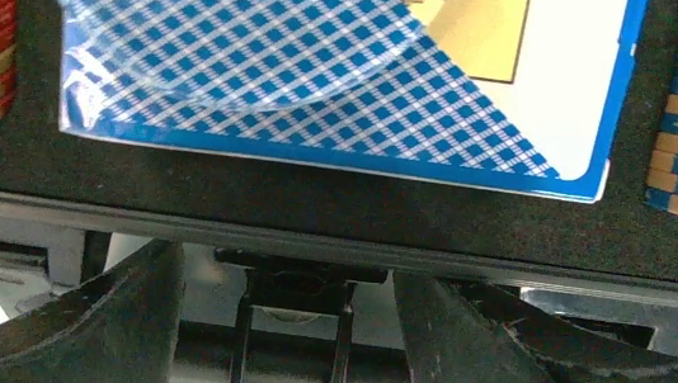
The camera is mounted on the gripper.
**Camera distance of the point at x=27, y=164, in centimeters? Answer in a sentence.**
The depth is 9.5cm.

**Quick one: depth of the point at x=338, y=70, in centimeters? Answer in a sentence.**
It's roughly 8.3cm from the lens.

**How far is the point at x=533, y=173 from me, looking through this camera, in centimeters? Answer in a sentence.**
It's about 9.1cm away.

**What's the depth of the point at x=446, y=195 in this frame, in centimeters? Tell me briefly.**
Approximately 10.0cm.

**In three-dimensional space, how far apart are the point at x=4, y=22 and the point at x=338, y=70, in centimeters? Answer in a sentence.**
It comes to 5.9cm.

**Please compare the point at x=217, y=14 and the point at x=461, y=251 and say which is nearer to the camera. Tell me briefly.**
Closer: the point at x=217, y=14

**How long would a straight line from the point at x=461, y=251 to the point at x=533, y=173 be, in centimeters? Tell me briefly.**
Close to 2.0cm.

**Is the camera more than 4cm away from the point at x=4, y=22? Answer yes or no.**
yes

